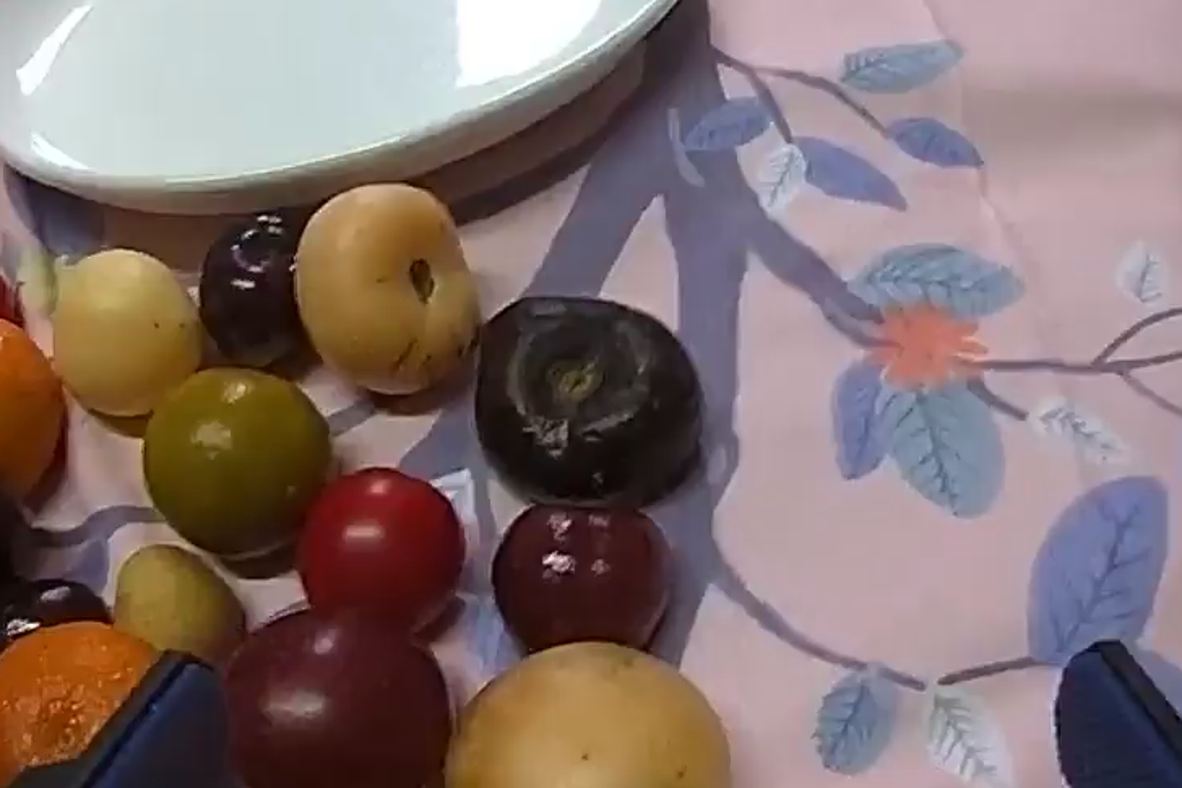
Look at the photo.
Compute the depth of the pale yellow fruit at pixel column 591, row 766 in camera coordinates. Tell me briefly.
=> Around 0.141 meters.
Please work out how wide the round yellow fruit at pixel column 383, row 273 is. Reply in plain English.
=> The round yellow fruit at pixel column 383, row 273: about 0.038 meters.
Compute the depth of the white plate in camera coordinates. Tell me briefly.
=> 0.319 meters.
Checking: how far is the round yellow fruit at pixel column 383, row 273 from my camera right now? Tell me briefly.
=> Depth: 0.202 meters.
